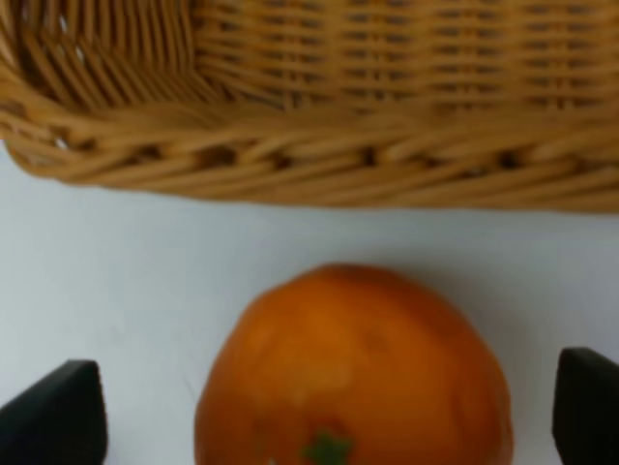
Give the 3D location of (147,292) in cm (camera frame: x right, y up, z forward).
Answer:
(-5.3, -1.8, 19.2)

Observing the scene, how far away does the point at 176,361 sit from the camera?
0.187 meters

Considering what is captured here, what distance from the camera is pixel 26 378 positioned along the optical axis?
193 mm

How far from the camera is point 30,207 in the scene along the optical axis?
0.201 m

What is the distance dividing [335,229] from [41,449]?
0.111 metres

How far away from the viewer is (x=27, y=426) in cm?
9.2

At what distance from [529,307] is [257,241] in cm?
8.6

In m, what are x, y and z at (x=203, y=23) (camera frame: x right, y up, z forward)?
(-0.035, 0.070, 0.195)

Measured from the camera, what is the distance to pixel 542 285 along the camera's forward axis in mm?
176

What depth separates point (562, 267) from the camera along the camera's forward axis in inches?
6.94

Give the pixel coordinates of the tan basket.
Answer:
[338, 164]

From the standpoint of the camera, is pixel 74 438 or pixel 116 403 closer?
pixel 74 438

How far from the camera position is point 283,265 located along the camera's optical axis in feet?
0.612

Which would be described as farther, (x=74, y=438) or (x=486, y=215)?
(x=486, y=215)

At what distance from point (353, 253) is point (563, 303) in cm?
6.4

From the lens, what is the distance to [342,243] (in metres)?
0.185

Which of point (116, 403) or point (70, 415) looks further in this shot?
point (116, 403)

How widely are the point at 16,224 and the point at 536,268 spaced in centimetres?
17.0
